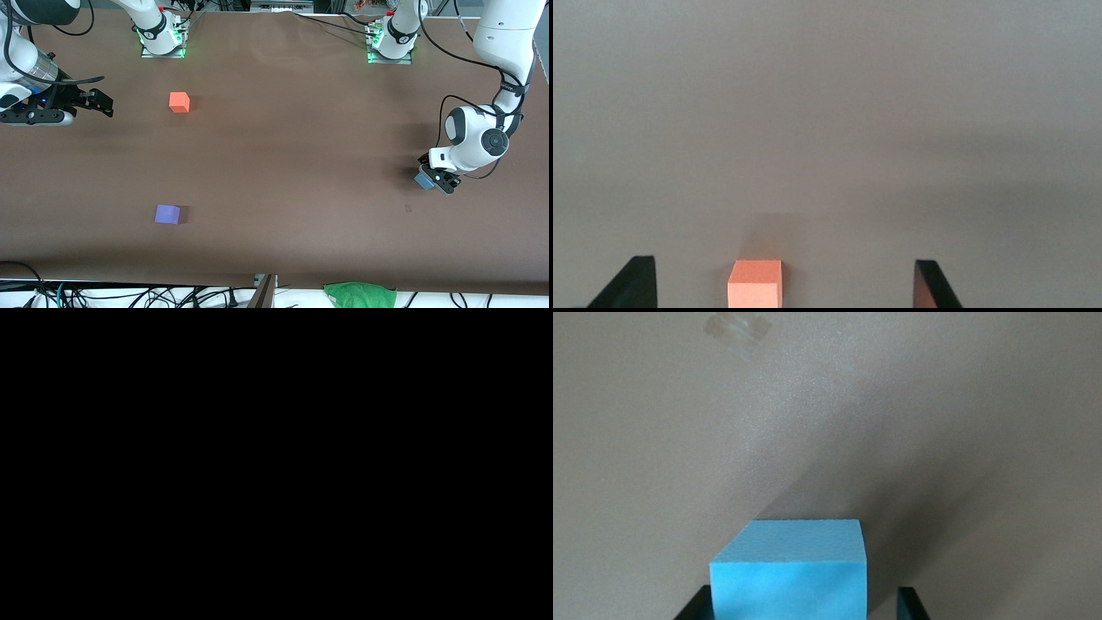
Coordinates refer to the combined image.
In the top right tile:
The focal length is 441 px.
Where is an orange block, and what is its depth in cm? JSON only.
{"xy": [755, 294], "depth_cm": 52.8}
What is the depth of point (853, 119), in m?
0.553
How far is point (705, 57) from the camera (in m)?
0.538
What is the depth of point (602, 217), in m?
0.569
